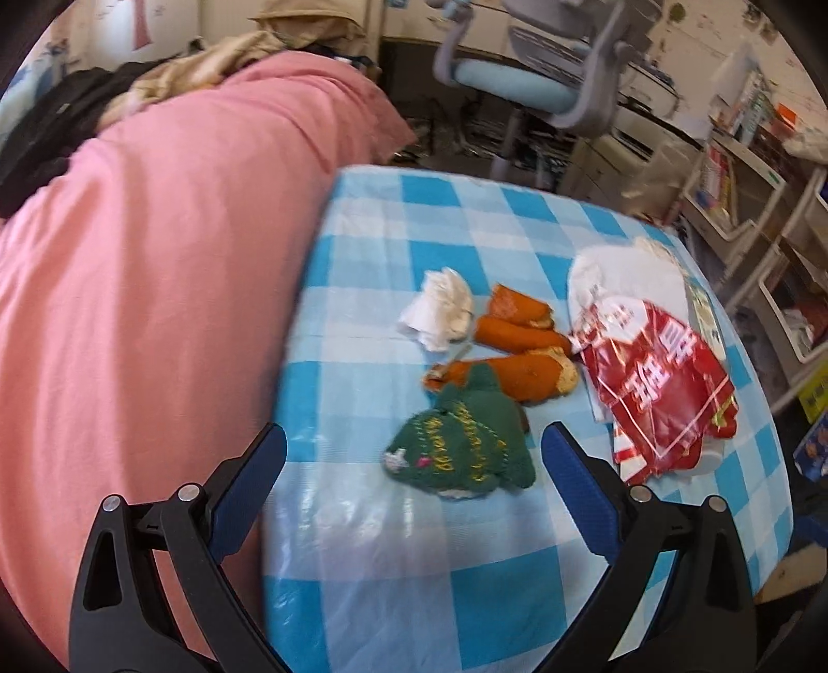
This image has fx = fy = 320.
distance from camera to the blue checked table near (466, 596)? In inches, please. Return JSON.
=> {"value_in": 4.1}
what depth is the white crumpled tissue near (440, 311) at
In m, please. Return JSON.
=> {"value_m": 0.179}
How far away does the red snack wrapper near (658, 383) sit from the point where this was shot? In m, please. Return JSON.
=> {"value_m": 0.150}
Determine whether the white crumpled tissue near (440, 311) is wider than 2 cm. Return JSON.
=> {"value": true}
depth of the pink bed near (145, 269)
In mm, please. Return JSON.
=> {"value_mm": 126}
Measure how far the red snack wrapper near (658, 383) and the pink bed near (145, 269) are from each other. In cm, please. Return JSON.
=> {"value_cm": 30.3}
